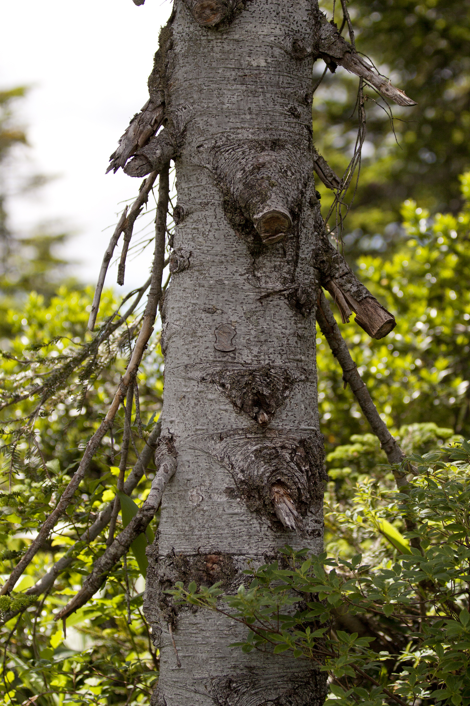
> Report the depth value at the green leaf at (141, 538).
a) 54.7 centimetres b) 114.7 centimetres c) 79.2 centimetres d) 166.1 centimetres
b
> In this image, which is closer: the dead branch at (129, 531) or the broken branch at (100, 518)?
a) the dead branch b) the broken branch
a
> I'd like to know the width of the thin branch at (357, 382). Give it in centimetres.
2.1 centimetres
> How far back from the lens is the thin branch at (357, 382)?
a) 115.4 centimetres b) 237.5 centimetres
a
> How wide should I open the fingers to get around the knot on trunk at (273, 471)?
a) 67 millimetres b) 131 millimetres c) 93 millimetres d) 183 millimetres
d
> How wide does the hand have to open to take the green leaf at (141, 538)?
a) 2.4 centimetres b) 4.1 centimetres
b
